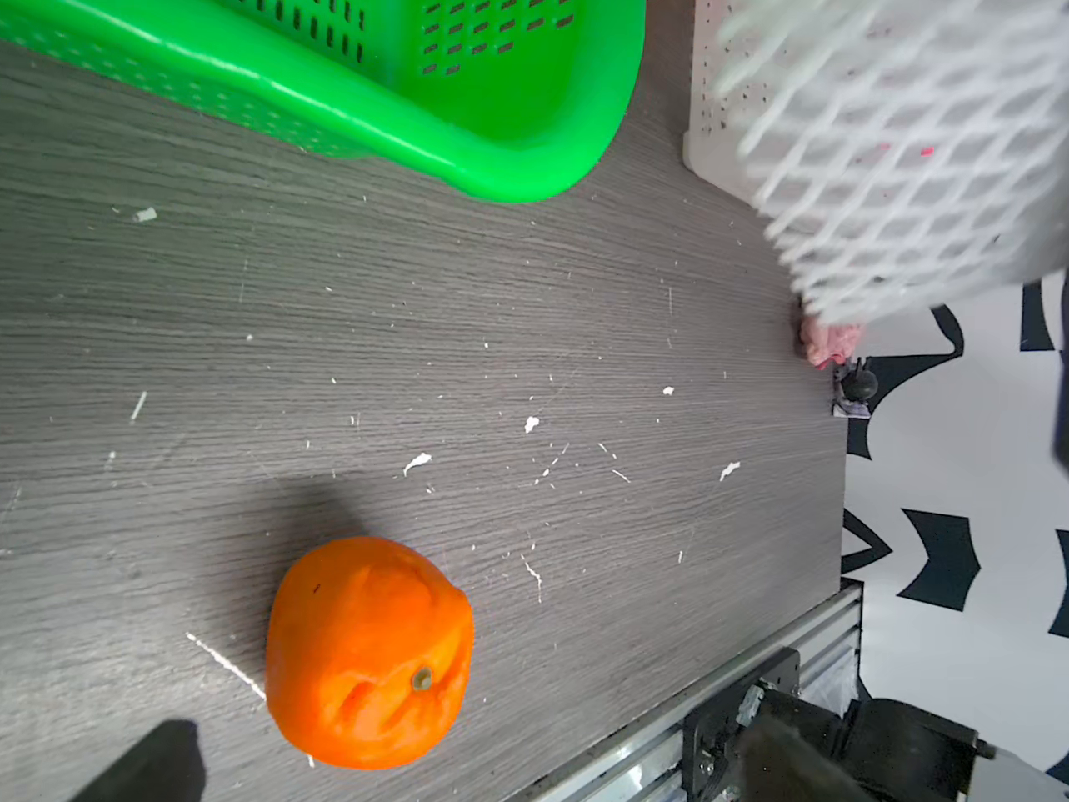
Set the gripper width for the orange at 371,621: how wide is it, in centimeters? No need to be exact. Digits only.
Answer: 7
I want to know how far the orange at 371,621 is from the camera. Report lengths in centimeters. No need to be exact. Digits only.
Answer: 17
